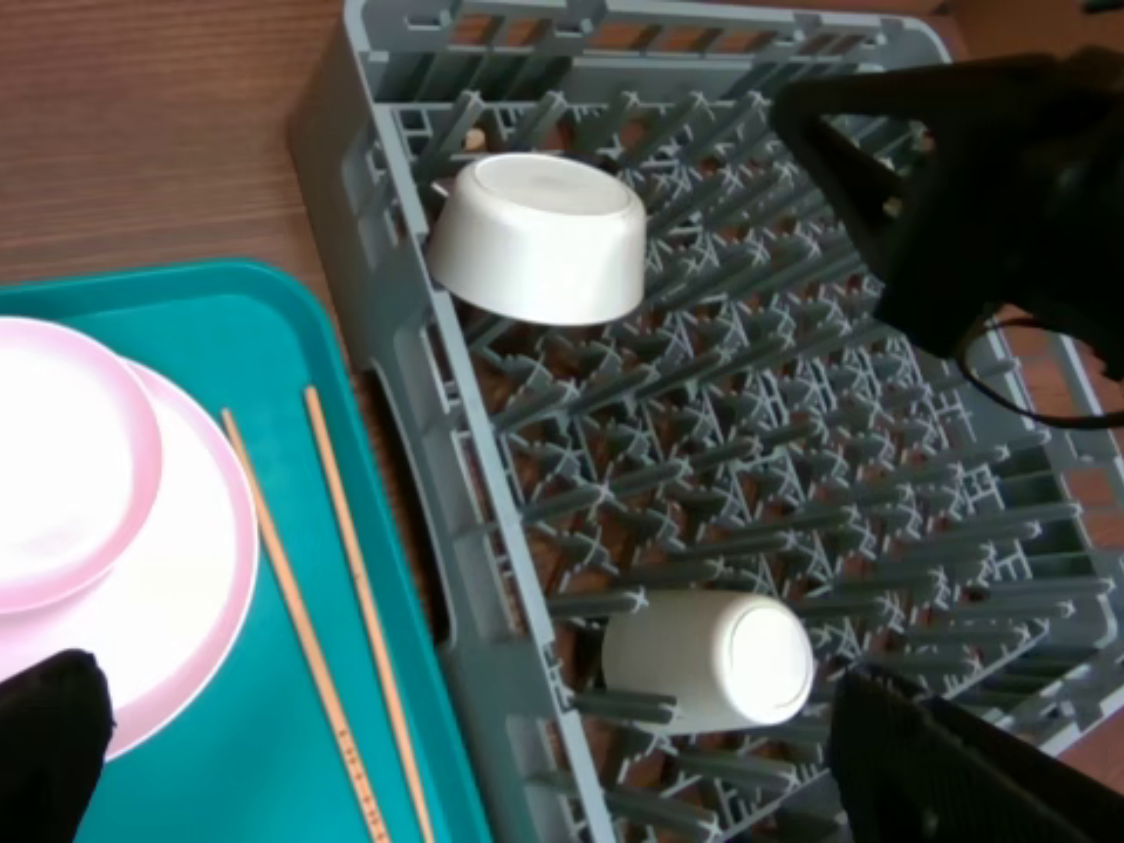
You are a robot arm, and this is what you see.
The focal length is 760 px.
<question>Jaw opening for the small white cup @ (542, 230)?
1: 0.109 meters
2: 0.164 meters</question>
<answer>1</answer>
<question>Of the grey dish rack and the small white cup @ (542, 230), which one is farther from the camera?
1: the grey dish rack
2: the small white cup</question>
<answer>1</answer>
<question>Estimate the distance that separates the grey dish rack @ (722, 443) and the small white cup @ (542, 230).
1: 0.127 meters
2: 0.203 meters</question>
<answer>2</answer>
